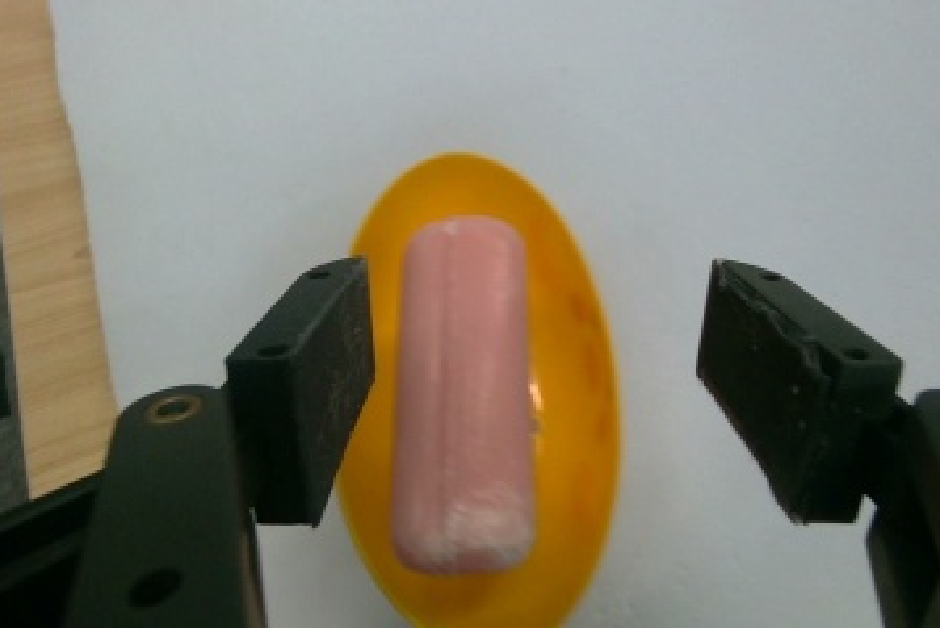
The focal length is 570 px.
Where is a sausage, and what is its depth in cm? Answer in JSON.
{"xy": [460, 398], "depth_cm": 12.4}
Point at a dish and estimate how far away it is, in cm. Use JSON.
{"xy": [576, 392], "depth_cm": 15.8}
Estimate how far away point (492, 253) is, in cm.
13.8
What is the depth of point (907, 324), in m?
0.215
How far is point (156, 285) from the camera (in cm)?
20.6
